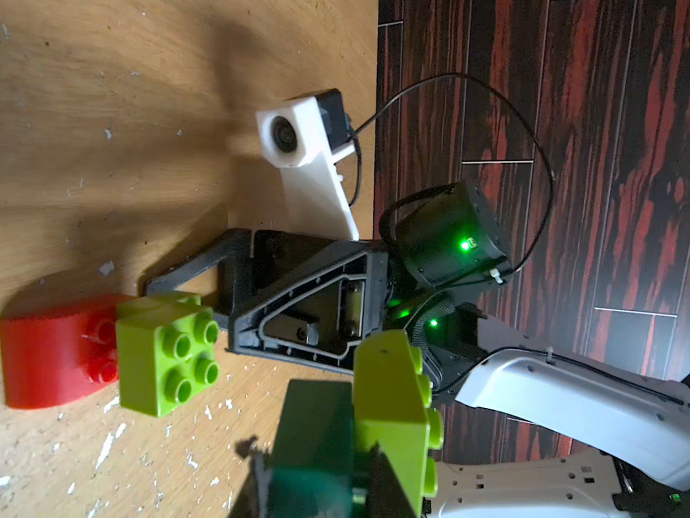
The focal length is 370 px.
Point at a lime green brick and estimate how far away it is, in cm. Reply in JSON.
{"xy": [166, 327], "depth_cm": 13.5}
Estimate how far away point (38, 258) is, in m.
0.145
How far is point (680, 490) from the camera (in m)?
0.296
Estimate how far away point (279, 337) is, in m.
0.197
